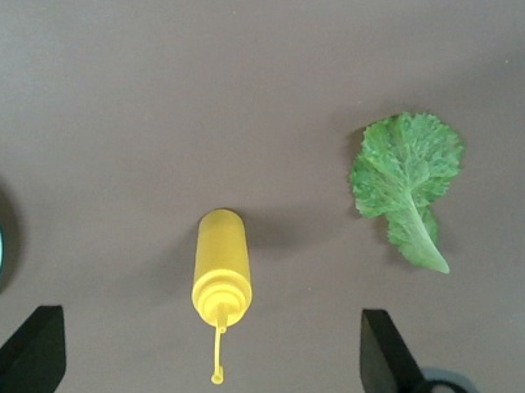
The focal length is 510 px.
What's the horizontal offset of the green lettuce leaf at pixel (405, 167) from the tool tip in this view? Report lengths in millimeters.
169 right
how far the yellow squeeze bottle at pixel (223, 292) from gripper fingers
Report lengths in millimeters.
231
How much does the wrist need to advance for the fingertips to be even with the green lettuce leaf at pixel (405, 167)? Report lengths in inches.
13.3
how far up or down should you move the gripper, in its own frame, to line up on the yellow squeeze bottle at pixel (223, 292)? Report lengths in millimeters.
85 down
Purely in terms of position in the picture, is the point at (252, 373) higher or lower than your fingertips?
lower
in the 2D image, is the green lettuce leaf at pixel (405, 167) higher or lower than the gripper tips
higher
